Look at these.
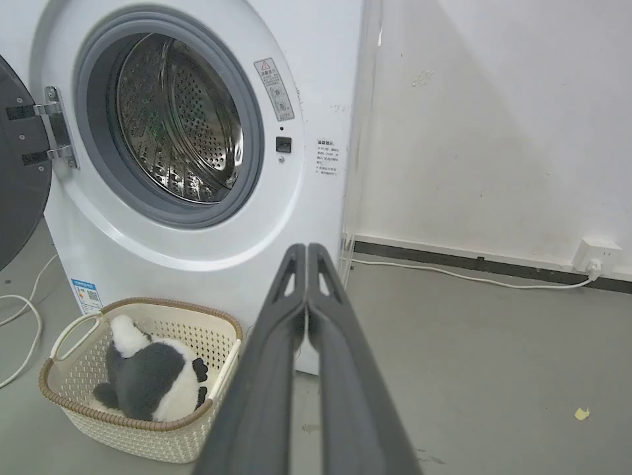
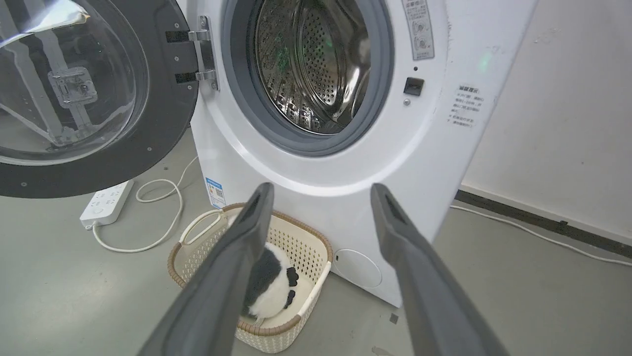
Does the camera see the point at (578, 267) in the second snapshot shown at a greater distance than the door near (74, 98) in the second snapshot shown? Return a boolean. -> True
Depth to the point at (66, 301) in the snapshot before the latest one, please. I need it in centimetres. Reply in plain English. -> Its depth is about 82.8 centimetres.
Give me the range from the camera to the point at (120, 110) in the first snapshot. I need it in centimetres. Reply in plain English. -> I'd estimate 57.6 centimetres.
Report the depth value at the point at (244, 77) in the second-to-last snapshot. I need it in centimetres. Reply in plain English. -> About 43.0 centimetres from the camera.
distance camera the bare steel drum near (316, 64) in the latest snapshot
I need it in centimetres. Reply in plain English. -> About 75.6 centimetres from the camera.
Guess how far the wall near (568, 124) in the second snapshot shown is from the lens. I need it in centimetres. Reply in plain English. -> The depth is 62.7 centimetres.
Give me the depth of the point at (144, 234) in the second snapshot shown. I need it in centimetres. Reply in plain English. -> I'd say 69.8 centimetres.
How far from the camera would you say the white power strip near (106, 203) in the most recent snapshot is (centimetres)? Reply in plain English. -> The white power strip near (106, 203) in the most recent snapshot sits about 76.8 centimetres away.
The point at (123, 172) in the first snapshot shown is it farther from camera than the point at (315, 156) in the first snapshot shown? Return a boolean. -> True
